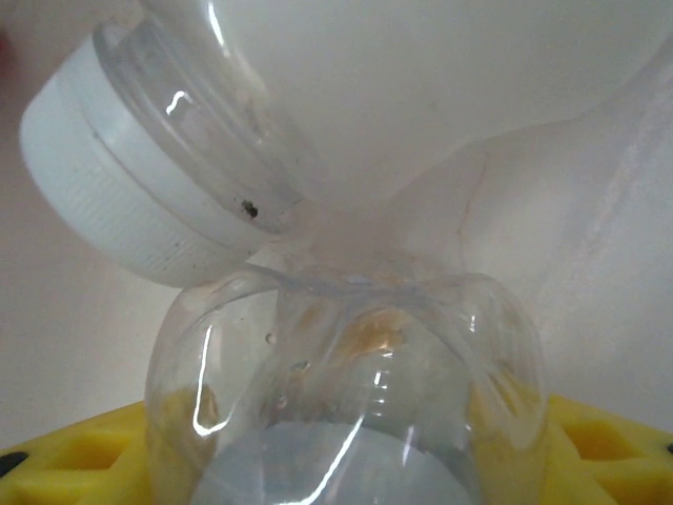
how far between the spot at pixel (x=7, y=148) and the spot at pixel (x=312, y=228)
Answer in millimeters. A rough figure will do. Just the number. 84
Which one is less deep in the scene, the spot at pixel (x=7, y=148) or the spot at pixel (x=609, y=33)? spot at pixel (x=609, y=33)
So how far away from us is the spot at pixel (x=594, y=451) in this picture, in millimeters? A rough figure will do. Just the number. 64
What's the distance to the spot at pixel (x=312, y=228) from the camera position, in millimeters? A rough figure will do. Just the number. 101
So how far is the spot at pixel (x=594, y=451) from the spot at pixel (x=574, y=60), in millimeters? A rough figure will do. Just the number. 75
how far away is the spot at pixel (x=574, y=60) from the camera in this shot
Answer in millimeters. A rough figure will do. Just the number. 85
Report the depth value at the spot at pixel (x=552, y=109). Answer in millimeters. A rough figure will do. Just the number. 88
